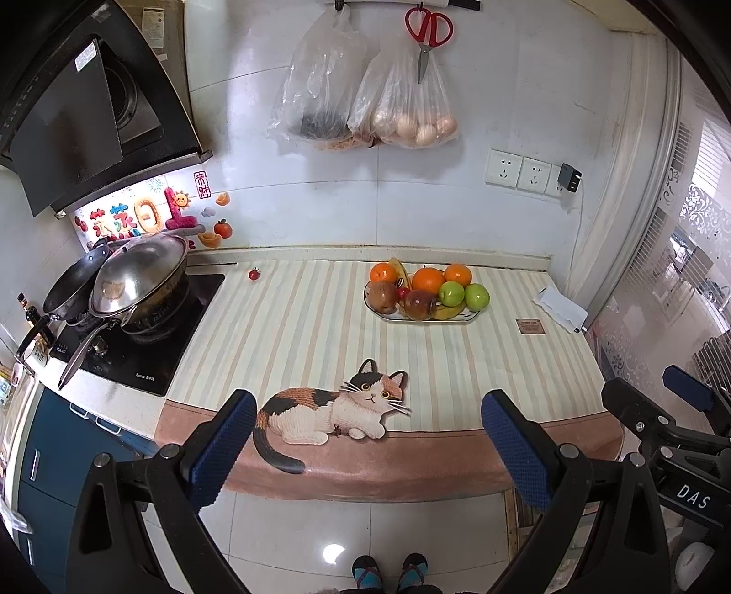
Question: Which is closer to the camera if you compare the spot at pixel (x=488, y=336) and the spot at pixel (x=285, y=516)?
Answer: spot at pixel (x=488, y=336)

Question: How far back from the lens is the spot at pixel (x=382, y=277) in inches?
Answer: 25.1

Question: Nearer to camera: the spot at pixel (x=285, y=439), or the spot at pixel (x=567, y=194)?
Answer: spot at pixel (x=285, y=439)

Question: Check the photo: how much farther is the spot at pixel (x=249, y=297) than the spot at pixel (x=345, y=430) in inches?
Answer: 9.4

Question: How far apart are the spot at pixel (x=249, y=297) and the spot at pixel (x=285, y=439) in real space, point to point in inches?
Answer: 15.6

